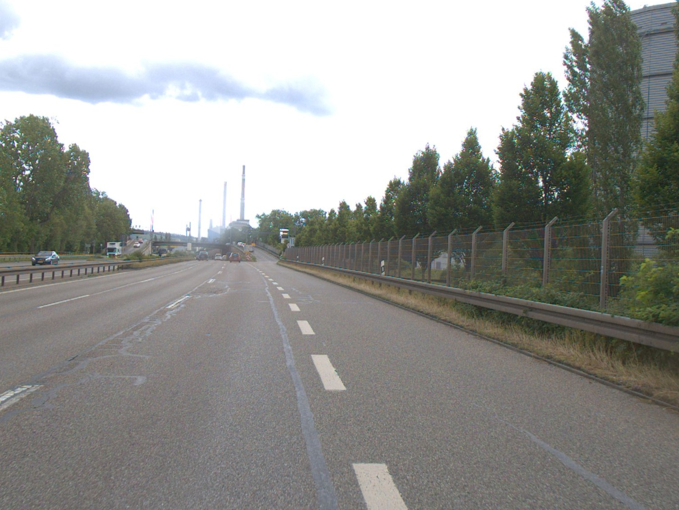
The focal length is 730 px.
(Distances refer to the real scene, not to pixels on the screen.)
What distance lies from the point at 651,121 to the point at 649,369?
317 inches

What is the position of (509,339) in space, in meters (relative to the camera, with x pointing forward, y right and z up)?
(13.03, 3.01, -1.43)

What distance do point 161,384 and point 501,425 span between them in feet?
12.8

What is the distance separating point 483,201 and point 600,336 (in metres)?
18.8

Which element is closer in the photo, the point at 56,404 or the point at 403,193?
the point at 56,404

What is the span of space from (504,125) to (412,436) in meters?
18.4

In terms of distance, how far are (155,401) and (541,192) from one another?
1688cm

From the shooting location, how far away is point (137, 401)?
24.3ft

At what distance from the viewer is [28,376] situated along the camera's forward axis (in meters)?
8.75

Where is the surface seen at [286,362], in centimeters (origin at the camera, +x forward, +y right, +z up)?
(1029, -75, -146)

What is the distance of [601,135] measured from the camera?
39638 mm

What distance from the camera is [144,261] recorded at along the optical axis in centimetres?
6824

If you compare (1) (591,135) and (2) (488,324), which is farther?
(1) (591,135)

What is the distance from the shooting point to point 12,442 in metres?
5.75

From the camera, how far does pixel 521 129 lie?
22.6 m

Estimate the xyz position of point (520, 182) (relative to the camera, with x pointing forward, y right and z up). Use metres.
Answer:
(22.49, 5.57, 2.13)

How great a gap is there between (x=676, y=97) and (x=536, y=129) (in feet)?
25.4

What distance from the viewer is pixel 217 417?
676cm

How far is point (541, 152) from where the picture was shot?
22040mm

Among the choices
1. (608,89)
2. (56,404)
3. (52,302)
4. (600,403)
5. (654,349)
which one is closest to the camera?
(56,404)

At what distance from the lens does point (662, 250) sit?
1091 cm

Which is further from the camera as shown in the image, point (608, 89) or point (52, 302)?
point (608, 89)

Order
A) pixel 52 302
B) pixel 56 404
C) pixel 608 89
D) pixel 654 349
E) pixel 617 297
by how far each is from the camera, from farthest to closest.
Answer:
pixel 608 89 → pixel 52 302 → pixel 617 297 → pixel 654 349 → pixel 56 404
